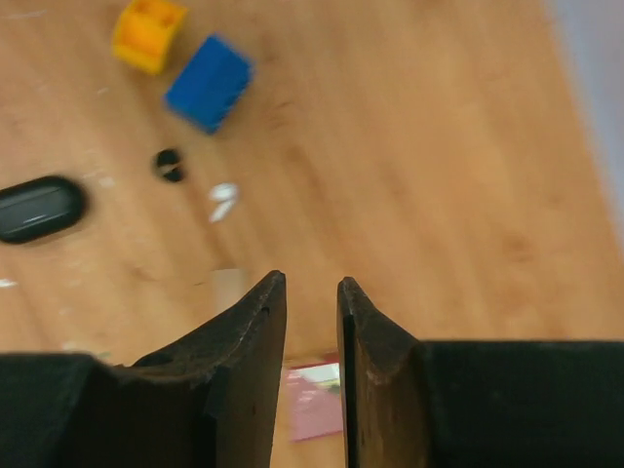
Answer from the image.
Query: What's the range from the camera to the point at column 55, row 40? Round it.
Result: Somewhere near 32 cm.
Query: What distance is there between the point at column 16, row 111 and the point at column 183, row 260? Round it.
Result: That's roughly 16 cm.
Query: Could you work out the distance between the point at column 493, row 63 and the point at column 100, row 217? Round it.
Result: Somewhere around 41 cm.
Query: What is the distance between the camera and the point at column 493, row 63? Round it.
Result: Approximately 43 cm.
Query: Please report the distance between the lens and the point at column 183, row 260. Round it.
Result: I'd estimate 34 cm.
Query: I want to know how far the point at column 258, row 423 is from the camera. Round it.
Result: Its depth is about 10 cm.
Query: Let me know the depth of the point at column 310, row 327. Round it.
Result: 37 cm.
